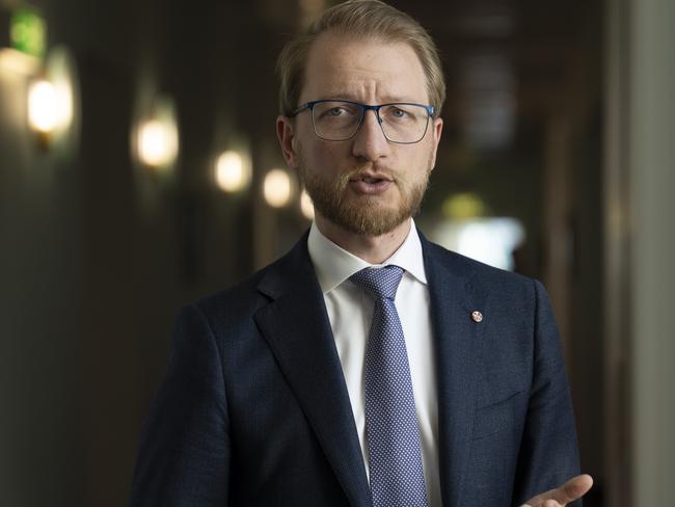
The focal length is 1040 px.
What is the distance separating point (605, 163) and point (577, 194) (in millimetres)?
3128

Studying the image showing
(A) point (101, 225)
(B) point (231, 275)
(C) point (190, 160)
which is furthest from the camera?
(B) point (231, 275)

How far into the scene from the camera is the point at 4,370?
4145mm

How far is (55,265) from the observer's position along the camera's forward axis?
4754 millimetres

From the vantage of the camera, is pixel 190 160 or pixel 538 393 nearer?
pixel 538 393

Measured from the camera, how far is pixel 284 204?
11.4m

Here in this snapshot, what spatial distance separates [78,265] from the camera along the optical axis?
5090mm

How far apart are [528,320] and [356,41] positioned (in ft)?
1.67

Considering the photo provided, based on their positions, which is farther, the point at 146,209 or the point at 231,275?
the point at 231,275

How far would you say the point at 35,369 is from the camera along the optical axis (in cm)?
448

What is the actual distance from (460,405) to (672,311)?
7.64ft

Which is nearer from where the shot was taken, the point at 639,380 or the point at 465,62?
the point at 639,380

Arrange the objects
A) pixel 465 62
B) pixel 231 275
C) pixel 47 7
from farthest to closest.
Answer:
pixel 465 62 > pixel 231 275 > pixel 47 7

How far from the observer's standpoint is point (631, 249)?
372 cm

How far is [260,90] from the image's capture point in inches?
373

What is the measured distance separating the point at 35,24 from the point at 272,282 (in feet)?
10.0

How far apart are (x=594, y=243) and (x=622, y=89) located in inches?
145

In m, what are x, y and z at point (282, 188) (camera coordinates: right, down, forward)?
(-0.58, -0.69, 11.11)

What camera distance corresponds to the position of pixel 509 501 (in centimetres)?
158

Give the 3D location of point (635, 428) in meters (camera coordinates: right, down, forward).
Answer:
(1.06, 0.62, 3.70)

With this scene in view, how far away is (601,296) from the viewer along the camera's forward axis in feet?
23.5

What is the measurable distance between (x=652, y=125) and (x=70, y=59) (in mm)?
2746

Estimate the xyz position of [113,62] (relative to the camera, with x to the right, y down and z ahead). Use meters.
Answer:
(-1.18, -1.00, 5.47)
